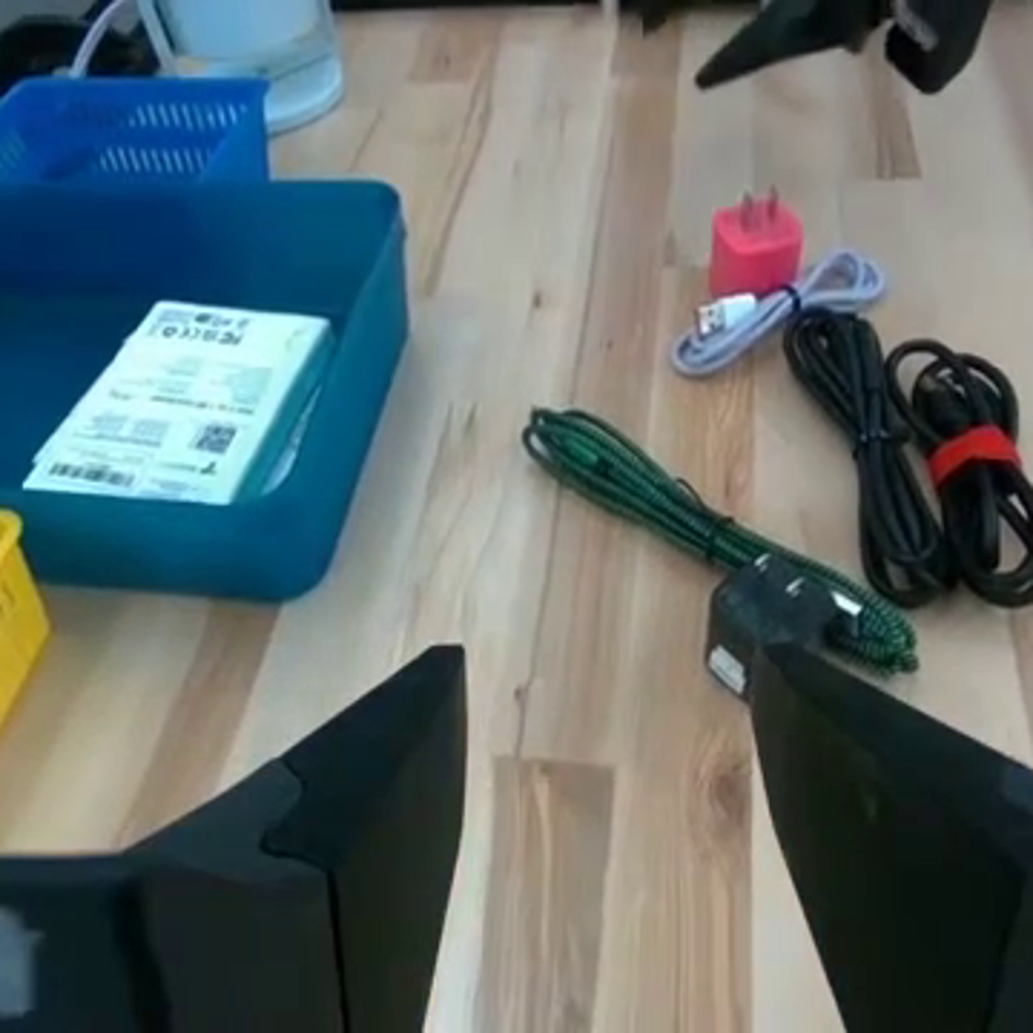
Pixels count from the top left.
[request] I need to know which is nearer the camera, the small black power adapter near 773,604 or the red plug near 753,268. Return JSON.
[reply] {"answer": "small black power adapter"}
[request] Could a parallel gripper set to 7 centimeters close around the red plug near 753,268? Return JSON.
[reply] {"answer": true}
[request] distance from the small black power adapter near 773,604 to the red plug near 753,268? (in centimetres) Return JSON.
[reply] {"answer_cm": 18.1}
